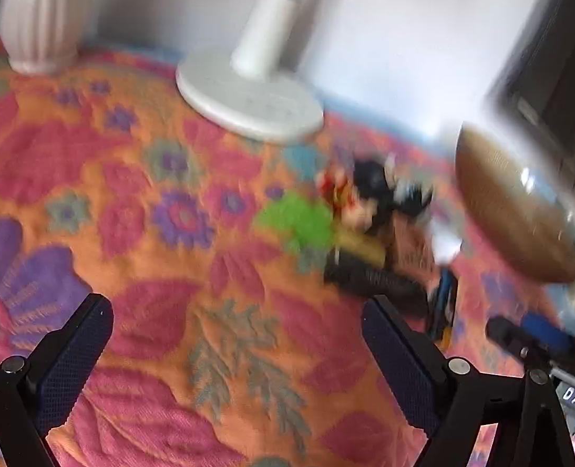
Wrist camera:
How far off is point [169, 238] from whoever took this picture? A rough figure will do.
about 17 centimetres
Is point [57, 245] less than 8.3 centimetres away from where the picture was taken? Yes or no?
no
I need to know which of point [23, 262] and point [38, 9] is farther from the camera.
point [38, 9]
how far is it point [169, 238] to point [79, 277]
A rough figure will do.
about 5 centimetres
Please tell me the depth of point [359, 318] as seen from the camera. A rough figure will do.
about 19 centimetres
What's the depth to point [499, 190]? A rough figure will do.
about 28 centimetres
